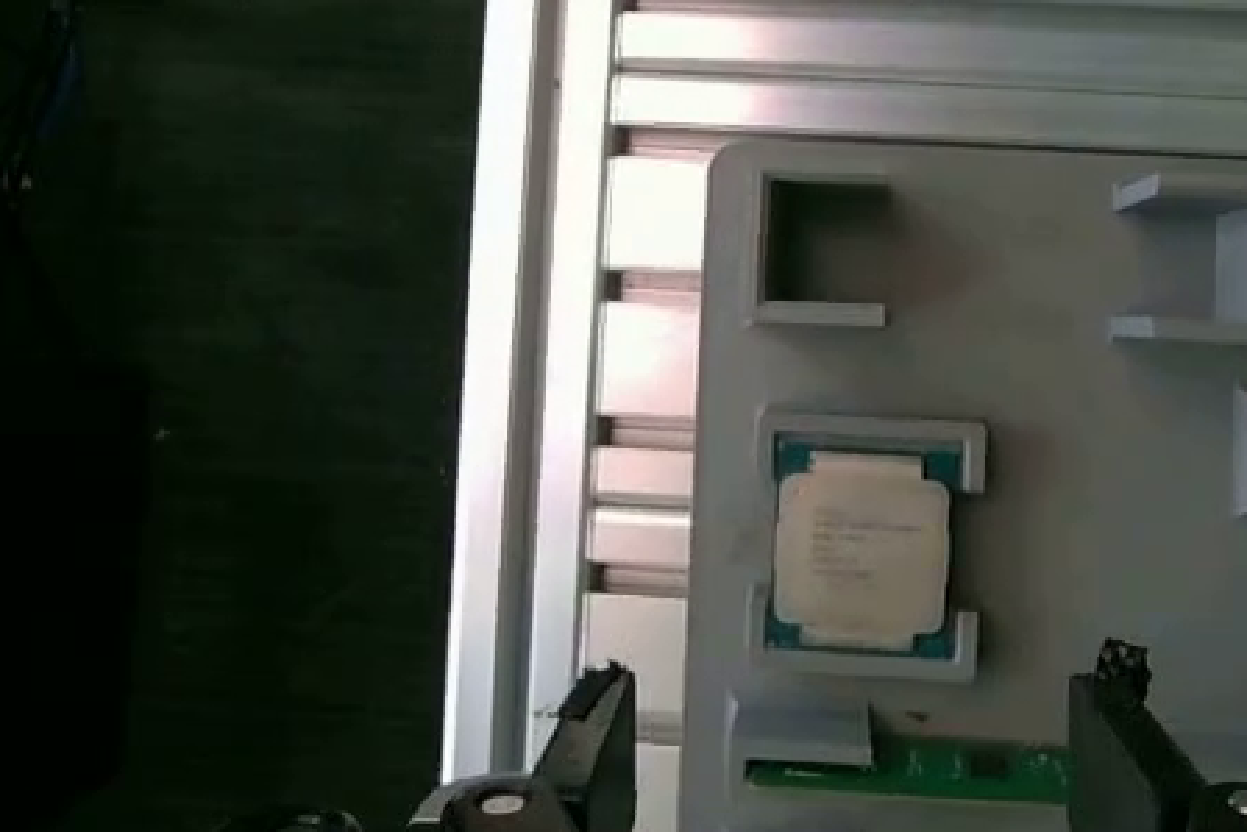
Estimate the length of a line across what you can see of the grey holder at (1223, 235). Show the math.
Actual span ~ 3.8 cm
Edges: (1204, 343), (1207, 176)
Span in the image = sqrt((1207 - 1204)**2 + (343 - 176)**2) = 167 px
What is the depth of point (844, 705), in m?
0.289
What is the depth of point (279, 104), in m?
1.169
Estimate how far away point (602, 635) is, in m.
0.300
